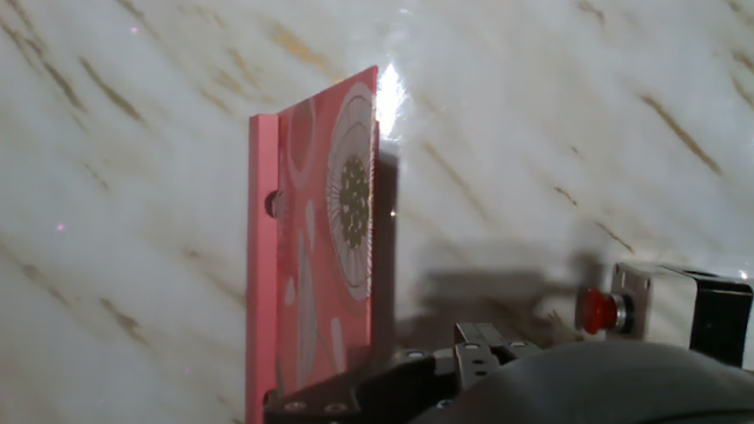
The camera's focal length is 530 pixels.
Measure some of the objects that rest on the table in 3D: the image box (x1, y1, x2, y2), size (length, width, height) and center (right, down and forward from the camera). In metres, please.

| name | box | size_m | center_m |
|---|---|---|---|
| red emergency stop button | [581, 289, 619, 334] | [0.030, 0.019, 0.050] | [0.166, 0.072, 0.410] |

